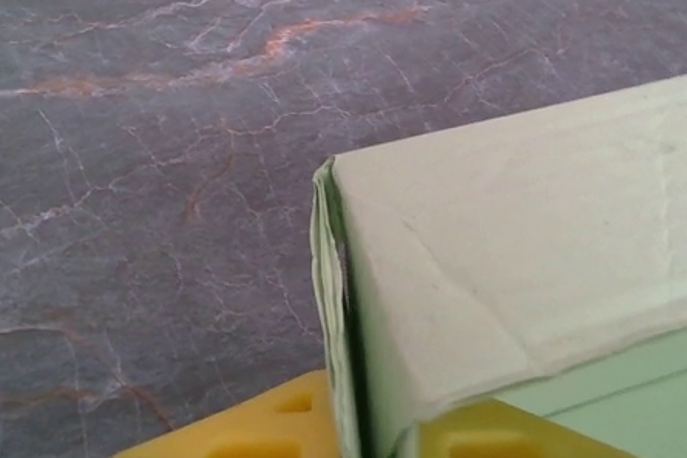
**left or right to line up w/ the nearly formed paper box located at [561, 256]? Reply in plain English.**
Right, no doubt.

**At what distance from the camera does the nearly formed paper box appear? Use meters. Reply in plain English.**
0.069 m from the camera.

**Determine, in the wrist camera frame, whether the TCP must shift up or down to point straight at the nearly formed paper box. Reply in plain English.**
Should be up.

